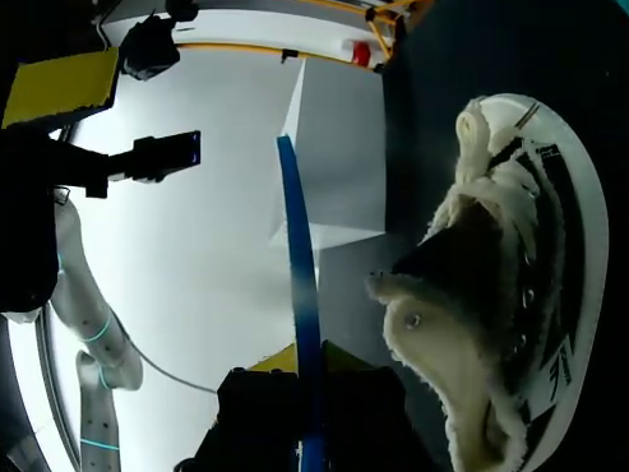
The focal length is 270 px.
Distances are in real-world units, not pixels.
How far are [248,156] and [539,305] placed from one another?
1.652 meters

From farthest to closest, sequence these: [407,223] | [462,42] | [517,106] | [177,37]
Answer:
[177,37] > [407,223] > [462,42] > [517,106]

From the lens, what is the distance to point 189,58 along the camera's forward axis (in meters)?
1.539

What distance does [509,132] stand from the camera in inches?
4.39

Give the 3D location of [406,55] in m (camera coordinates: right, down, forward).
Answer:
(0.140, -0.279, 0.330)

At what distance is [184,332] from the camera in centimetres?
136.9

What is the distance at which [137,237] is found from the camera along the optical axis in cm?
135.9

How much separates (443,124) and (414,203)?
0.103 meters

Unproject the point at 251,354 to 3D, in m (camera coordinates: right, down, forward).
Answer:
(-0.370, 0.691, 1.452)

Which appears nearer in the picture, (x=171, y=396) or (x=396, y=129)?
(x=396, y=129)

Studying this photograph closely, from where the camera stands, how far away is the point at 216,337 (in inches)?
55.61

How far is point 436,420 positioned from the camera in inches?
7.88

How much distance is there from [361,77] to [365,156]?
15.7 cm

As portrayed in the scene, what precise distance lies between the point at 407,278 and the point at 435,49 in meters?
0.323

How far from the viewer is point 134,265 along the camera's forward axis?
133.8 cm

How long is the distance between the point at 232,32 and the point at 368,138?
83.36 inches

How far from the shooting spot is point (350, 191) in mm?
371

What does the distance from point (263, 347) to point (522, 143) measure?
1.592 meters

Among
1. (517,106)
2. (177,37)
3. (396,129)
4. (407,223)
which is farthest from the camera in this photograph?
(177,37)

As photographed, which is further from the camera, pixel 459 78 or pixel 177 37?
pixel 177 37

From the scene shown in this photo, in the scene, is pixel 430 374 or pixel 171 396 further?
pixel 171 396

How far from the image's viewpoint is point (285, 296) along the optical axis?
5.048 ft

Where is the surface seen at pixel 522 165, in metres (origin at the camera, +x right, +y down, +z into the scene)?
(0.100, -0.036, 0.099)
